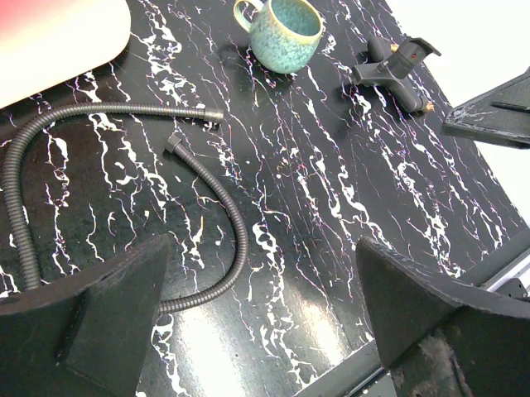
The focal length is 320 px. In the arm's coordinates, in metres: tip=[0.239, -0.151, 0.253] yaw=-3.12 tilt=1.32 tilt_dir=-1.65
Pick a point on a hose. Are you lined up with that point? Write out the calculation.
Hose: at (22, 239)
Spot straight below the gripper: (180, 303)
Gap right in the picture ≈ -0.160 m
Gap up in the picture ≈ 0.050 m
Picture right, in the arm's axes = (cos(yaw), sin(yaw)) = (cos(-3.12), sin(-3.12)) = (-1.000, -0.022)
Picture up, in the arm's axes = (-sin(yaw), cos(yaw)) = (0.022, -1.000)
Move = gap right × picture right + gap up × picture up = -0.160 × (-1.000, -0.022) + 0.050 × (0.022, -1.000) = (0.161, -0.046) m
Target = tip + move = (0.239, -0.151) + (0.161, -0.046) = (0.400, -0.197) m
Length of the move = √(0.161² + (-0.046)²) = 0.167 m
Lined up (within 0.02 m)? 0.167 ≥ 0.02, so no
